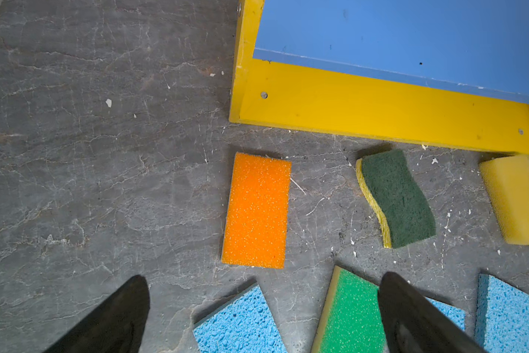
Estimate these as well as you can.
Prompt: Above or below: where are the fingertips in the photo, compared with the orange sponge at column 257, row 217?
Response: below

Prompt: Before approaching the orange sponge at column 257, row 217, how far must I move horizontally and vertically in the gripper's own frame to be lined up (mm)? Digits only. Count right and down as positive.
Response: -9, 101

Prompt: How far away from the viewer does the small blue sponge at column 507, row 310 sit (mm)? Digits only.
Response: 311

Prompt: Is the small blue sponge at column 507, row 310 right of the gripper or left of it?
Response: right

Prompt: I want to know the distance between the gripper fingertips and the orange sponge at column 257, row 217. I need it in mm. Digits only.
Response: 186

